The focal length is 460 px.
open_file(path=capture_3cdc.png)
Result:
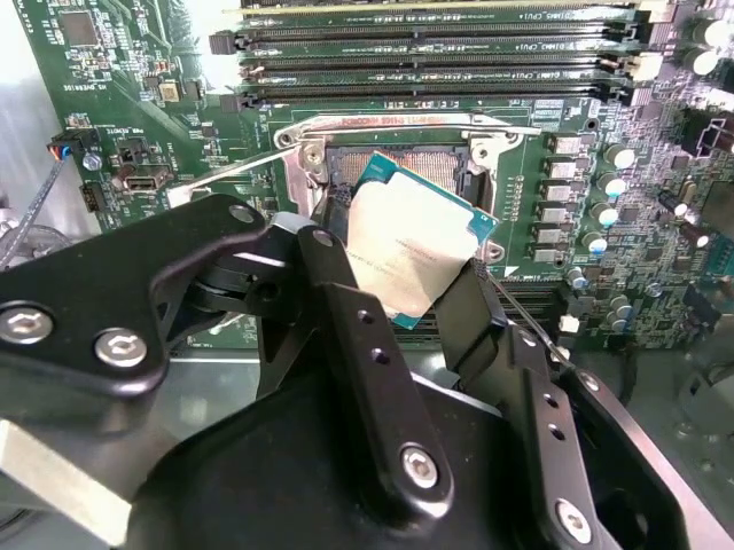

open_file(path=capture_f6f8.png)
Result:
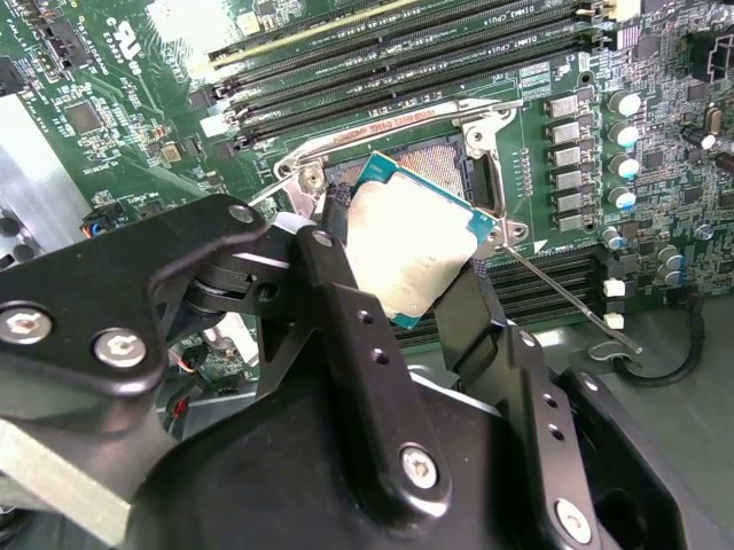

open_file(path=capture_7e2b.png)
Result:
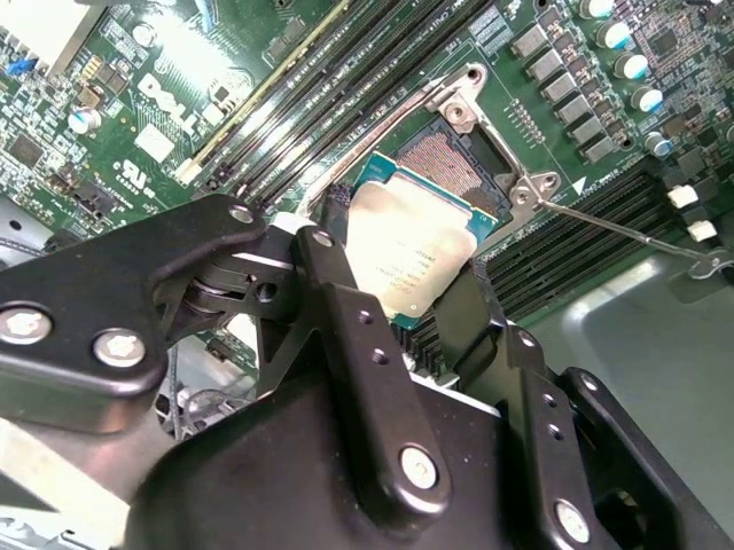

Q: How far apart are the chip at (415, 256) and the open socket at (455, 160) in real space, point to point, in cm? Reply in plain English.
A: Just about 5.9 cm.
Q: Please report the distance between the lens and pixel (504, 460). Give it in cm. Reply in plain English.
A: Close to 8.2 cm.
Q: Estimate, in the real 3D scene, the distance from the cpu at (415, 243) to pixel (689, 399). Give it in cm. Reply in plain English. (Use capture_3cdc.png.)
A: It comes to 16.2 cm.
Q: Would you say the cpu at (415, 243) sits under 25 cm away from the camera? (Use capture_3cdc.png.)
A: yes
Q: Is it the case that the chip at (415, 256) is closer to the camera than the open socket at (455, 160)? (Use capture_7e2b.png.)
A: yes
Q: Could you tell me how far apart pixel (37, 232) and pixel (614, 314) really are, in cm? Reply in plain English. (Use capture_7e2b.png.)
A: About 28.9 cm, straight-line.
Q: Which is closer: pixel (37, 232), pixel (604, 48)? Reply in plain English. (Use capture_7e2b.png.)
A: Pixel (604, 48) is closest.
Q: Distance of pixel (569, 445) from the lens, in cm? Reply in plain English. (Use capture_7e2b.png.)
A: It's roughly 8.5 cm from the lens.
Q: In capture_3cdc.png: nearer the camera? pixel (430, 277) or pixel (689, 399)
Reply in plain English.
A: Pixel (430, 277) is nearer the lens.
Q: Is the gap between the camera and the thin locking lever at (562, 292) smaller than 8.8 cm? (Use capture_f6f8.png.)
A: no
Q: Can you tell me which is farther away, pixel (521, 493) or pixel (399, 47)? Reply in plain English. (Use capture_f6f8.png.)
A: It would be pixel (399, 47).
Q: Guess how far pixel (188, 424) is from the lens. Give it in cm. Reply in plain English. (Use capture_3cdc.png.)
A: 21.9 cm, roughly.
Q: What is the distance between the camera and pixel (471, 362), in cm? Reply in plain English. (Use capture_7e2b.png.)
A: Its depth is about 12.9 cm.
